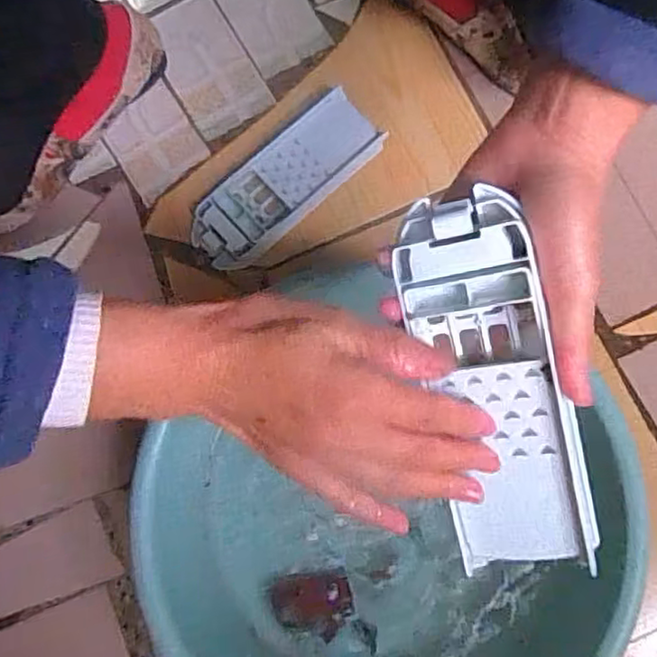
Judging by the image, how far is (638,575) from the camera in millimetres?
411

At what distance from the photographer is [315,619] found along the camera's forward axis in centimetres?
48.9

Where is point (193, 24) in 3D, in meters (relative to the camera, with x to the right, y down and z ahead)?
(-0.129, -0.290, 0.616)

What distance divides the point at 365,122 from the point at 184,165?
0.564 feet

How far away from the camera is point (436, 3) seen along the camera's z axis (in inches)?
21.75

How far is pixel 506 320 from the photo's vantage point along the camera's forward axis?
0.31 metres

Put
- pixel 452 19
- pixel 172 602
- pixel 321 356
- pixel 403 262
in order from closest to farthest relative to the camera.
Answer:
pixel 321 356
pixel 403 262
pixel 172 602
pixel 452 19

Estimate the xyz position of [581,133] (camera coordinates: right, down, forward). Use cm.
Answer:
(11.0, -8.5, 27.9)

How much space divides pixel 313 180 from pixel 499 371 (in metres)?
0.32

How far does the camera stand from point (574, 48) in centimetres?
26.4

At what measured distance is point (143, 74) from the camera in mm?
573

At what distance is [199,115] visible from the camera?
0.60m

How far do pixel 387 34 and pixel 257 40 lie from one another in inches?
4.88

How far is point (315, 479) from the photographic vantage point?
0.30 meters

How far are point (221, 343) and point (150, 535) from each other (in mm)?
209

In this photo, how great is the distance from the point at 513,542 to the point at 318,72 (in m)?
0.46

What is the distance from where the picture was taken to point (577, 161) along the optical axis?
279 mm

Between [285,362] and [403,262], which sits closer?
[285,362]

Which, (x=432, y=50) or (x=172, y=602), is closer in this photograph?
(x=172, y=602)

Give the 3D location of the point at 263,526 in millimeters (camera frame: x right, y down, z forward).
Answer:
(-53, 159, 517)

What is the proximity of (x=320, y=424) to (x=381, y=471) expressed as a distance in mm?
40

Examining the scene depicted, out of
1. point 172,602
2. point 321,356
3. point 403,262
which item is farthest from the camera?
point 172,602

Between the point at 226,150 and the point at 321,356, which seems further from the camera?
the point at 226,150
